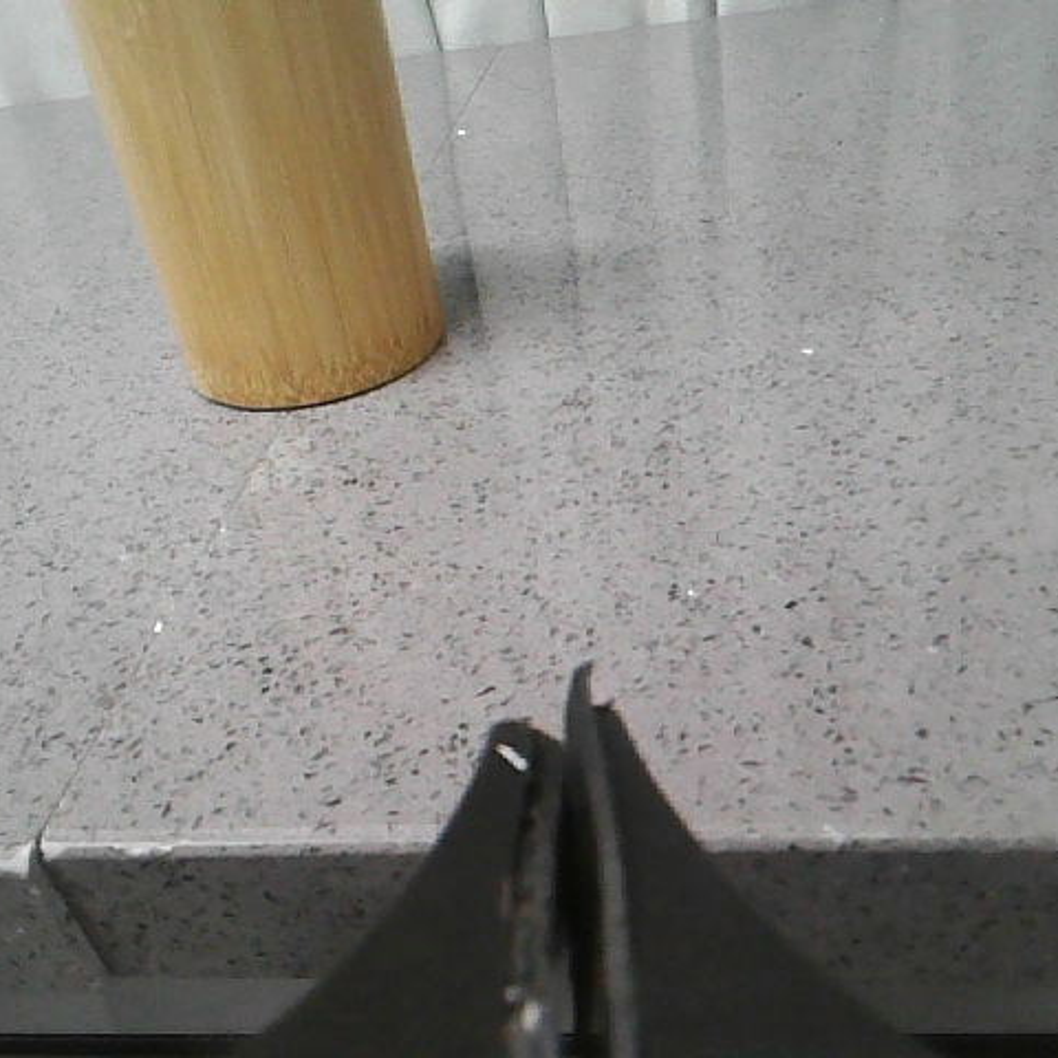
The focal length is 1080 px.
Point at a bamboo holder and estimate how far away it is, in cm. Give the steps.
Position in the image: (261, 188)
Edges: (135, 214), (413, 158)
Span in pixels = sqrt((413 - 135)^2 + (214 - 158)^2) = 284 px
Real span: about 7.8 cm
Depth = focal length * real span / span in pixels = 1080 * 7.8 / 284 = 29.7 cm
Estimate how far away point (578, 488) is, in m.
0.261
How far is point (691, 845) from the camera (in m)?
0.086
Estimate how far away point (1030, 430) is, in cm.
25.3
